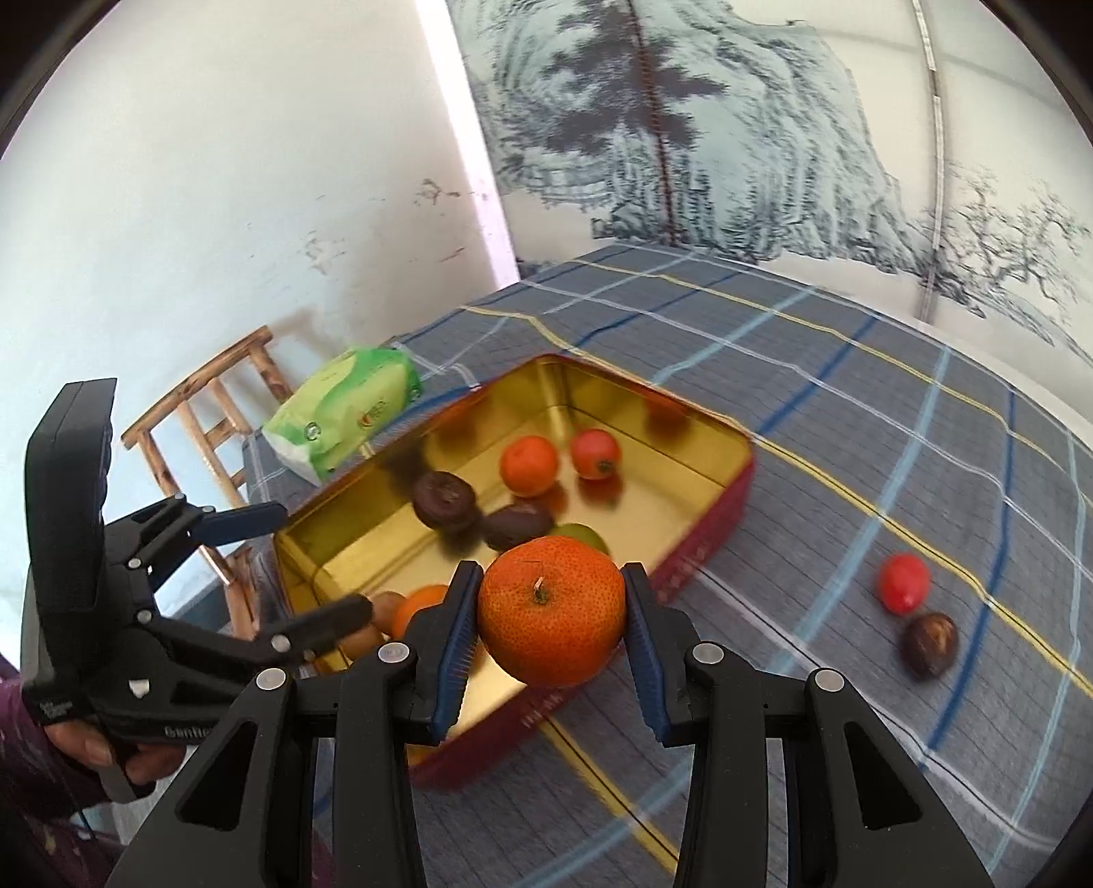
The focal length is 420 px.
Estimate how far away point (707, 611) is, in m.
0.19
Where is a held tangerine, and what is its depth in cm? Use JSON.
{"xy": [552, 619], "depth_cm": 9.4}
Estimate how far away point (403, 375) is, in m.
0.35
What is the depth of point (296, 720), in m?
0.06
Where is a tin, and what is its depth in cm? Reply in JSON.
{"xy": [711, 540], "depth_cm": 20.0}
